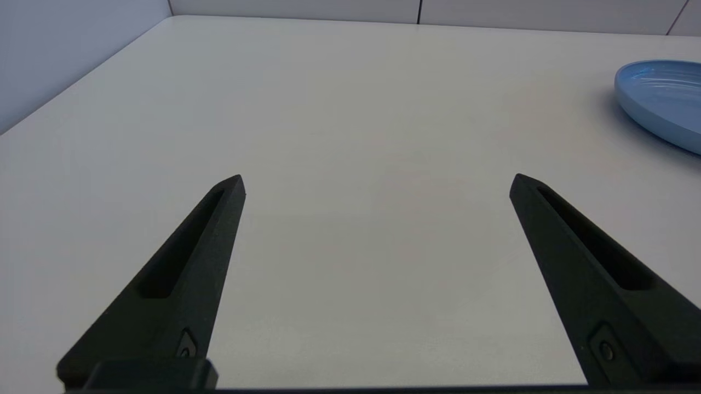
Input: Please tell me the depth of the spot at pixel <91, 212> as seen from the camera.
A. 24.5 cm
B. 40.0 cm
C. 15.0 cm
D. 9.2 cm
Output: A
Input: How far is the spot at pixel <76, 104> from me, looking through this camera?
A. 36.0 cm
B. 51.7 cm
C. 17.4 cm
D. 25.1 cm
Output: A
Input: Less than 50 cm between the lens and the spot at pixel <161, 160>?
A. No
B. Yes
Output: B
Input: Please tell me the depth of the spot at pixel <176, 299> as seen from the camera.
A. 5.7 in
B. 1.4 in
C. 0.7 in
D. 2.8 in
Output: D
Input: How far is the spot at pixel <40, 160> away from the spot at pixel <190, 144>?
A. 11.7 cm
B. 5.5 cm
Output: A
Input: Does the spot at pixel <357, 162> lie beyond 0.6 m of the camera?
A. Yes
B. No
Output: B
